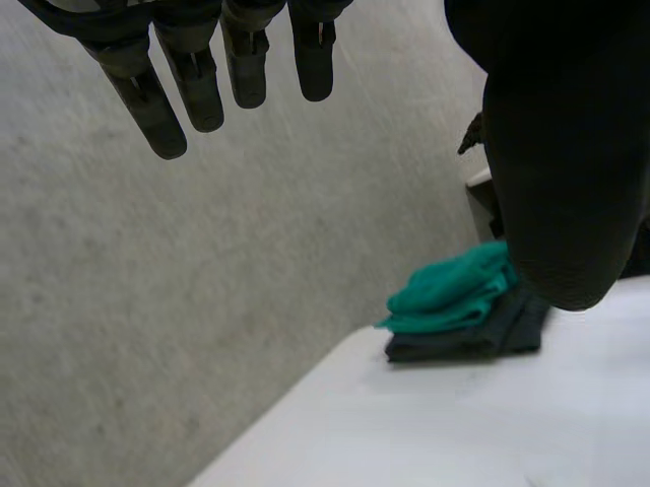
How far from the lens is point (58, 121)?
0.62m

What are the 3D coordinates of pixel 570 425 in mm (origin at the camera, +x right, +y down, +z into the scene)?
(234, 171, 378)

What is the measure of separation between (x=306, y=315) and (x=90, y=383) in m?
0.43

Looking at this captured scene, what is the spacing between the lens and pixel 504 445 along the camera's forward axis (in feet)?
1.28

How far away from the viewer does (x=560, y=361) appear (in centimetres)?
47.7

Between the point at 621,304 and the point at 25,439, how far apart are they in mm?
790

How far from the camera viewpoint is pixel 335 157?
1.10 m

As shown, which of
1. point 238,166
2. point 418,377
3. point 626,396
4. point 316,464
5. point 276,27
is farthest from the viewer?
point 276,27

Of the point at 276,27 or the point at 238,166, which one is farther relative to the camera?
the point at 276,27

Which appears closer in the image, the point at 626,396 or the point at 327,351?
the point at 626,396

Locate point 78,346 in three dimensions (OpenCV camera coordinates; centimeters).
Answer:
(-35.0, 14.1, 56.0)

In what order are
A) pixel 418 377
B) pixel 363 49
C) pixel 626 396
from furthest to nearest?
1. pixel 363 49
2. pixel 418 377
3. pixel 626 396

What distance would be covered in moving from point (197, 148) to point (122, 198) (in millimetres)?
193

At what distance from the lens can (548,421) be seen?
1.298 ft

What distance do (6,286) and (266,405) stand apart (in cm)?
45.5

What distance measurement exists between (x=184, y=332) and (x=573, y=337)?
0.58 metres

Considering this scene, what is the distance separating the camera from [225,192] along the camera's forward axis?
2.651 ft

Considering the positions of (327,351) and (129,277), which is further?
(327,351)

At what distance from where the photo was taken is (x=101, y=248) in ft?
2.02

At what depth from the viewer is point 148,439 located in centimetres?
59.0

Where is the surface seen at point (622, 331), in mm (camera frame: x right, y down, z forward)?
(358, 102, 478)

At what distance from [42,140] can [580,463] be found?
2.543ft

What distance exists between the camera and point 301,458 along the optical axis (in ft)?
1.75
